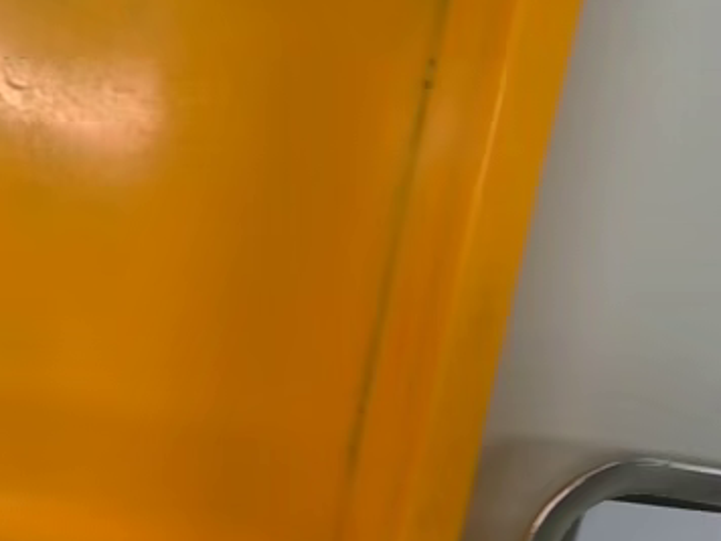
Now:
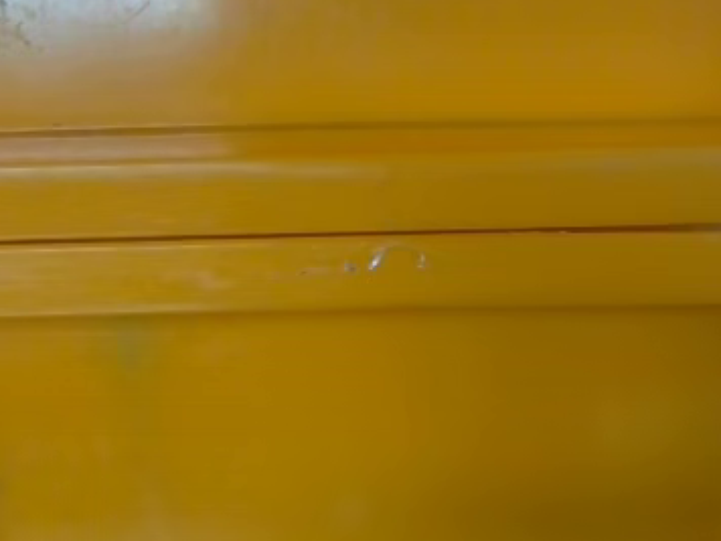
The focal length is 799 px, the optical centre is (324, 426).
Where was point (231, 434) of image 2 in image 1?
out of view
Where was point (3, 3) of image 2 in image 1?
out of view
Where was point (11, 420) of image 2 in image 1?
out of view
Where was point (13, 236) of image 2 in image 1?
out of view
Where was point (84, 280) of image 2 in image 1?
out of view
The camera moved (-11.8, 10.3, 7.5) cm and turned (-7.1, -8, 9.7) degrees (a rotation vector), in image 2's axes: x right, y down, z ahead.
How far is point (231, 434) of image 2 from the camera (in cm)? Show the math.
Same point in image 1: out of view, so can't triangulate
Depth ≈ 24.4 cm
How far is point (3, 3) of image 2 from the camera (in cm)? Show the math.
Same point in image 1: out of view, so can't triangulate
Depth ≈ 20.3 cm
